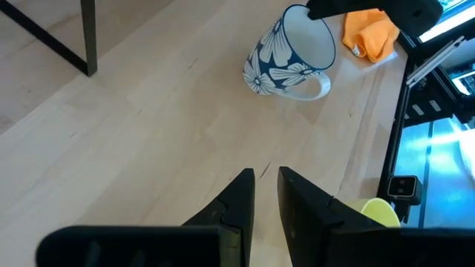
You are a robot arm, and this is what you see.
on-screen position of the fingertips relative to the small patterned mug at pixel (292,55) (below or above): below
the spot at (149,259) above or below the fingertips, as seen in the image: below
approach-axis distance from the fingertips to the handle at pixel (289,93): 24 centimeters
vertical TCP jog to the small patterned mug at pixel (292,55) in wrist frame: 5 centimeters up
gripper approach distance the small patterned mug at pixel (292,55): 18 centimeters
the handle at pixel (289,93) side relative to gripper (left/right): right
